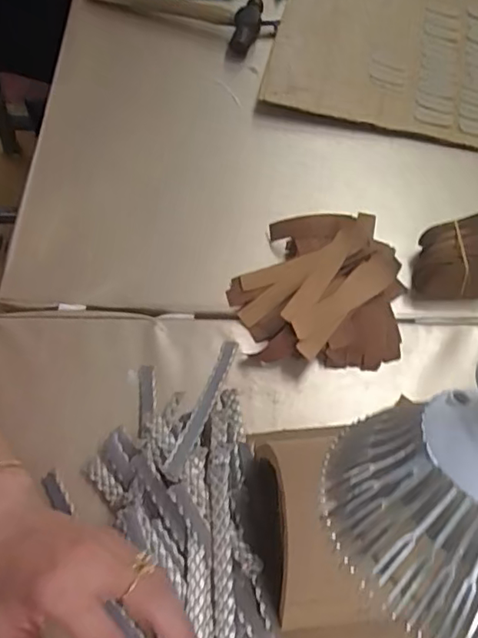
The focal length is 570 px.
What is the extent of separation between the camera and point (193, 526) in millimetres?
384

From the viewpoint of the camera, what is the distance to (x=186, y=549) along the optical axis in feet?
1.255

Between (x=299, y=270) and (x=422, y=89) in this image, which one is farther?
(x=422, y=89)

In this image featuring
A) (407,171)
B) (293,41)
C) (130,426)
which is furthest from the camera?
(293,41)

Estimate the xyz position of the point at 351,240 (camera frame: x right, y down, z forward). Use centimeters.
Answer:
(9.9, -6.9, 50.0)

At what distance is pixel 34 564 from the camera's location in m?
0.287

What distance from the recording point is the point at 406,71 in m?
0.644

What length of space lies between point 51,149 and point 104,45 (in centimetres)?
14.7

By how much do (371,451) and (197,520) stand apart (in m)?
0.217

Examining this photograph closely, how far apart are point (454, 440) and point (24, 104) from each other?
1.326 m

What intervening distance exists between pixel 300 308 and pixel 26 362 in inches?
8.94

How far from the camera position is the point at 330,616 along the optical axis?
38.5 centimetres

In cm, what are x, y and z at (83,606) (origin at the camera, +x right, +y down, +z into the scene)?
(-7.4, 13.7, 27.8)

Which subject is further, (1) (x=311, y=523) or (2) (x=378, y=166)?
(2) (x=378, y=166)

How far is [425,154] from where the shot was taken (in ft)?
1.999

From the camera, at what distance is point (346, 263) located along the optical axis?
49.3cm

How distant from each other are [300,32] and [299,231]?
0.934 ft

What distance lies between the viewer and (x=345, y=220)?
0.511 meters

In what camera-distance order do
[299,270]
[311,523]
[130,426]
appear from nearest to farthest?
[311,523] < [130,426] < [299,270]

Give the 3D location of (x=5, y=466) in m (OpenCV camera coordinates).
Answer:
(-0.141, 0.089, 0.352)

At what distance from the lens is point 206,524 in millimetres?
385

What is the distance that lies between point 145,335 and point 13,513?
0.194 m

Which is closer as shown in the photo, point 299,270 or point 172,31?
point 299,270
